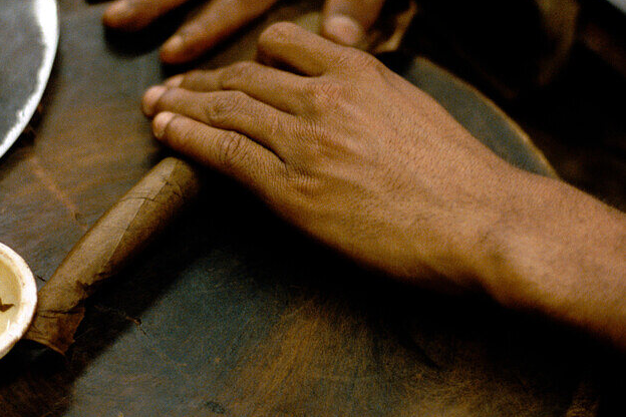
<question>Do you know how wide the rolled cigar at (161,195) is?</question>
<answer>19 millimetres</answer>
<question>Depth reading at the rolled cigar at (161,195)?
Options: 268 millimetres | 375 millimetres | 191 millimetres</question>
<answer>375 millimetres</answer>
